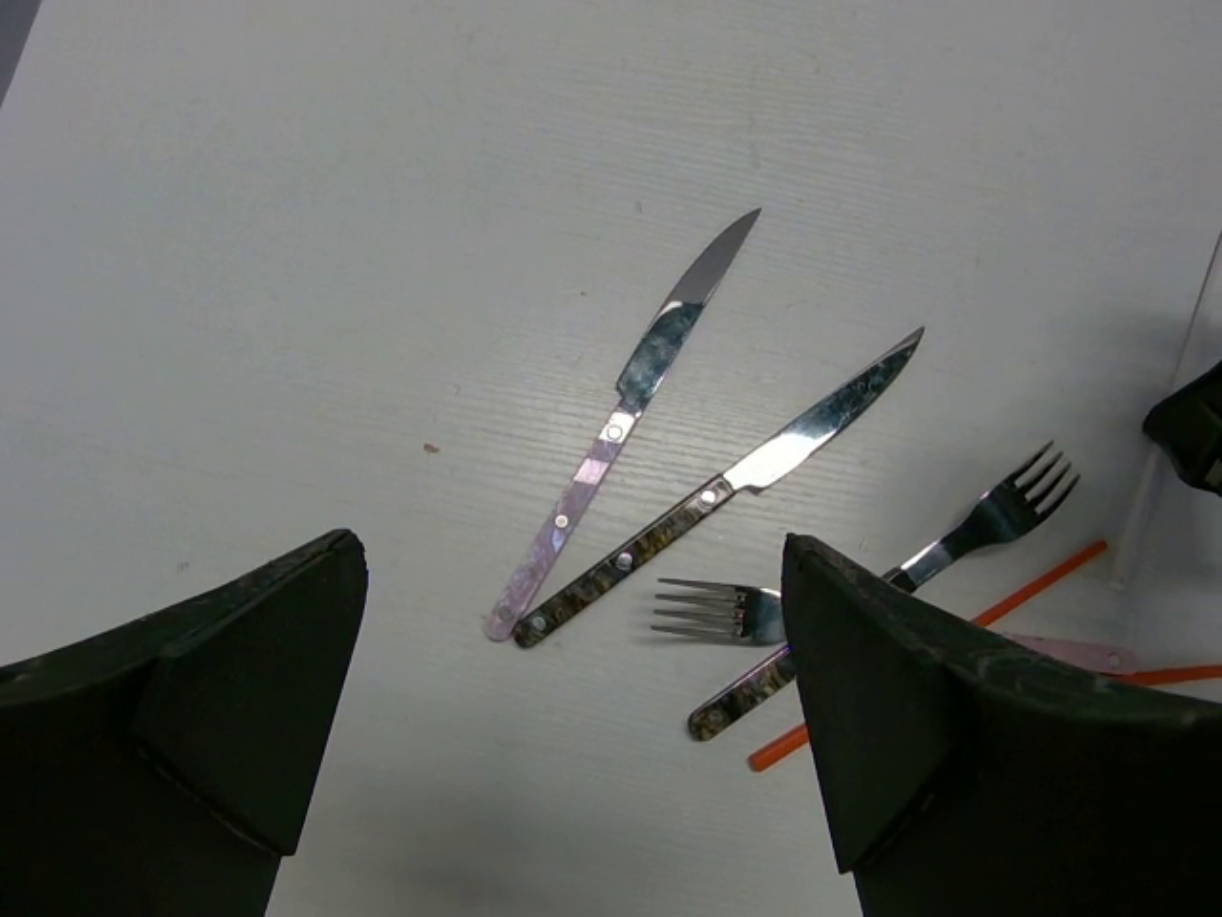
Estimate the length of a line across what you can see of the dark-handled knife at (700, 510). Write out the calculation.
Actual span: about 21.9 cm
Edges: (517, 642), (908, 361)
Apparent span = sqrt((908 - 517)^2 + (642 - 361)^2) = 481 px
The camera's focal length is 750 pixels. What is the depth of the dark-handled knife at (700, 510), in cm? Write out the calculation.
Distance from the camera = focal length * actual span / apparent span = 750 * 21.9 / 481 = 34.1 cm
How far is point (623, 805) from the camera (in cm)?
31.2
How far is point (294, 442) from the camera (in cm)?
33.9
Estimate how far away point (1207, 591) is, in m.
0.332
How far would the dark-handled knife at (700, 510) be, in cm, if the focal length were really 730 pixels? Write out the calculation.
Distance from the camera = focal length * actual span / apparent span = 730 * 21.9 / 481 = 33.2 cm
